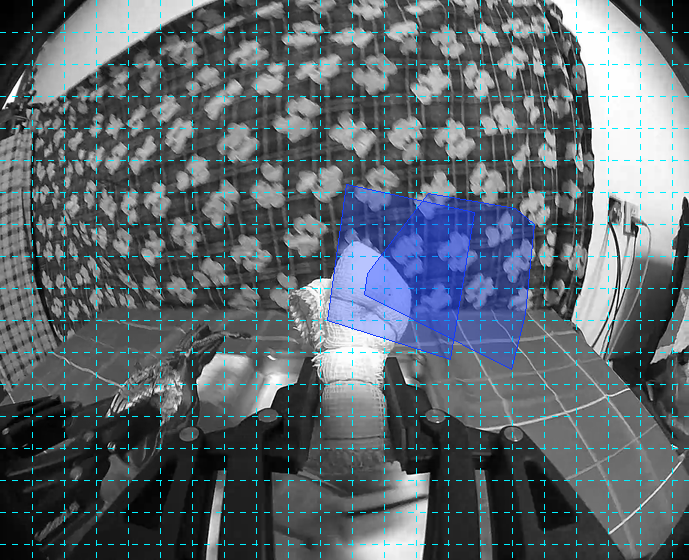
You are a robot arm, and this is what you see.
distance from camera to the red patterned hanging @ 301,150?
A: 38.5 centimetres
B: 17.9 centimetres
A
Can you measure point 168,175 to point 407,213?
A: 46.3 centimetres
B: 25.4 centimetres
A
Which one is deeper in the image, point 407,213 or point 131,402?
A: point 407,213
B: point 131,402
A
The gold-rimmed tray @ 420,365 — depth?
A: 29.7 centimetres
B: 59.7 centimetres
A
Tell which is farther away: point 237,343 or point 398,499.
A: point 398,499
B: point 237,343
B
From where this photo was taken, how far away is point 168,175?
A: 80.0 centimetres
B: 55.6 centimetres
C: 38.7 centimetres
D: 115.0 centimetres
C
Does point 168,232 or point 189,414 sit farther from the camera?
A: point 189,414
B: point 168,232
B
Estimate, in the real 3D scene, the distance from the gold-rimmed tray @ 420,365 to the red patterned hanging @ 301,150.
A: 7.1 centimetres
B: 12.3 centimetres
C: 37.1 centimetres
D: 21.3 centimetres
C
